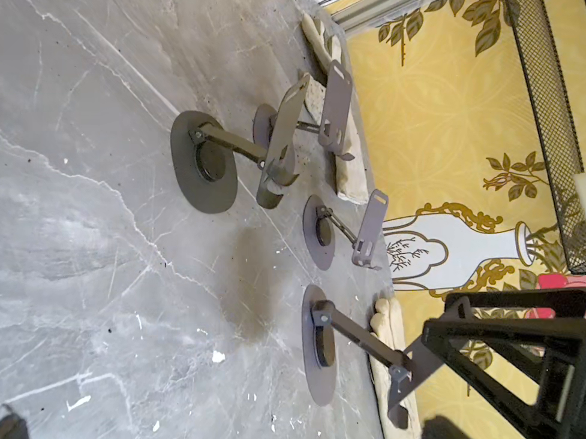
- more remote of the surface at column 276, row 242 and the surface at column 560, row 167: The surface at column 560, row 167
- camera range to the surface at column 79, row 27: 23.4 centimetres
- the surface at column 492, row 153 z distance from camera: 72.8 centimetres
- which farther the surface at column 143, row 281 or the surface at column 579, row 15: The surface at column 579, row 15
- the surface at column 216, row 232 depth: 32.7 centimetres
